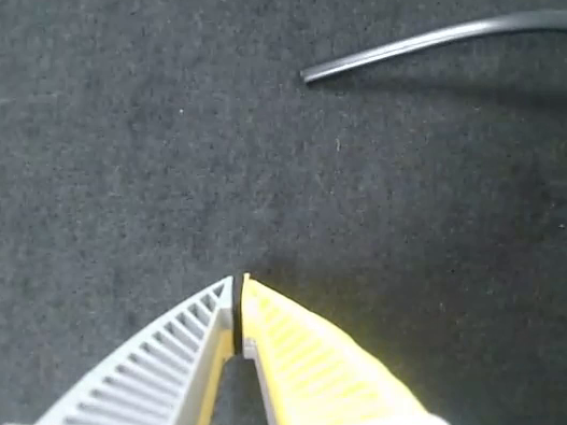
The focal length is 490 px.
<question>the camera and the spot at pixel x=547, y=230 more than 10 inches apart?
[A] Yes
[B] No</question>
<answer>B</answer>
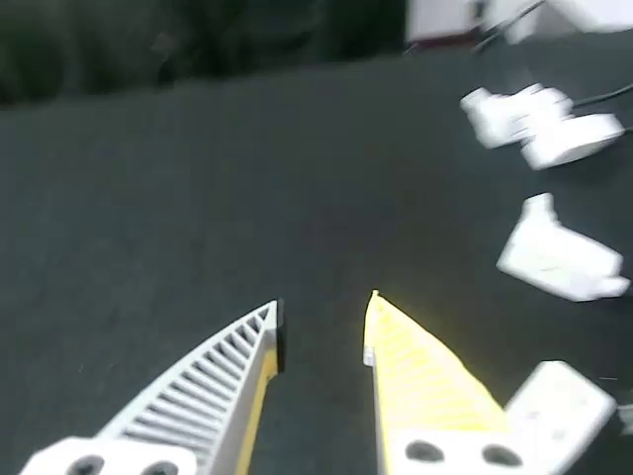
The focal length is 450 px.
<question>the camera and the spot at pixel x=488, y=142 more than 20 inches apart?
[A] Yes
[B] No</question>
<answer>B</answer>
